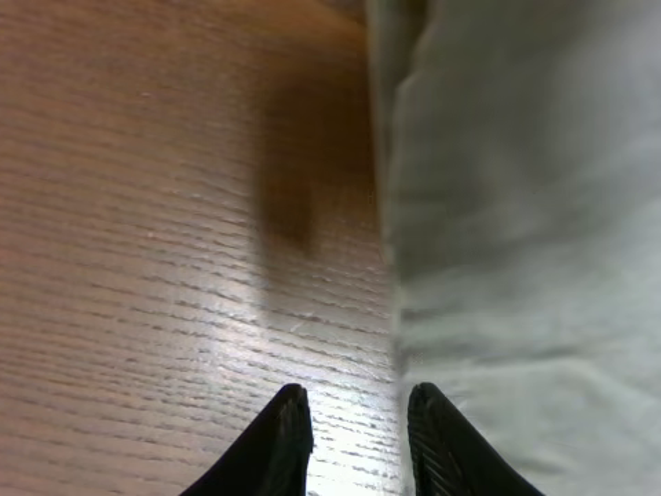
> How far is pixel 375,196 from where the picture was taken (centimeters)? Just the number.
12.5
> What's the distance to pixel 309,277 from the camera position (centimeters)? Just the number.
13.1
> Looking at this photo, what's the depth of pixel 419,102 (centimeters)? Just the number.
11.9
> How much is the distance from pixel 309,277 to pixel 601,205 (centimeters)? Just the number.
8.8
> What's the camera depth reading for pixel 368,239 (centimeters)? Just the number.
12.8
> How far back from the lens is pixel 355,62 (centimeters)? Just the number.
11.7
